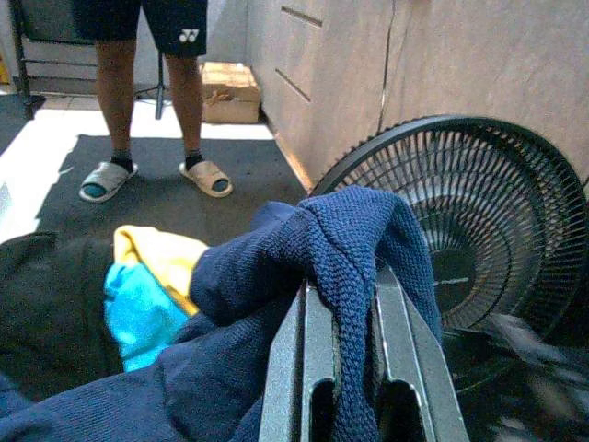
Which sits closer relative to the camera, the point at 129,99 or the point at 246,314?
the point at 246,314

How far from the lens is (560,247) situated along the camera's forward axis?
43.0 cm

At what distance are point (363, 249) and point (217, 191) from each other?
1.22 metres

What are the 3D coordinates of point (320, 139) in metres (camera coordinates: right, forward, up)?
(0.081, 1.279, 0.283)

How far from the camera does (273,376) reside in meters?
0.07

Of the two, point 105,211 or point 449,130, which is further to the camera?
point 105,211

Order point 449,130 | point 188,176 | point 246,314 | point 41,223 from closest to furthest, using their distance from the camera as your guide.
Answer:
1. point 246,314
2. point 449,130
3. point 41,223
4. point 188,176

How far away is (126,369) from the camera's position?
25.5cm

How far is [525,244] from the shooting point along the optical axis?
1.391 ft

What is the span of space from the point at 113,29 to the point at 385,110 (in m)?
0.76

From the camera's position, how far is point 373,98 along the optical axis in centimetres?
97.2

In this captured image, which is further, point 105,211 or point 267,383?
point 105,211

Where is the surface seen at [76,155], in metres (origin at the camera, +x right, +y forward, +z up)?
(-0.803, 1.368, 0.247)

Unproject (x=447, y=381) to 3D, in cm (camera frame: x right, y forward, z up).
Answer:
(2.6, 6.4, -2.7)

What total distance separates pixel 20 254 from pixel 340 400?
0.26 metres

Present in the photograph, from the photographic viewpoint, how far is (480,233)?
0.41 m

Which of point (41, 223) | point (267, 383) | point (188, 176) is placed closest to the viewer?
point (267, 383)

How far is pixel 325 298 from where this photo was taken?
7.5 centimetres

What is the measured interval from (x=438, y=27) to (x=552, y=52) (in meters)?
0.27

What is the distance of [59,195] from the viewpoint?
1.15m

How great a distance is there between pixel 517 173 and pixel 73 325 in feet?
1.36

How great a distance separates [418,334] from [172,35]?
1172mm

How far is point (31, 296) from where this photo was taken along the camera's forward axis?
0.23m
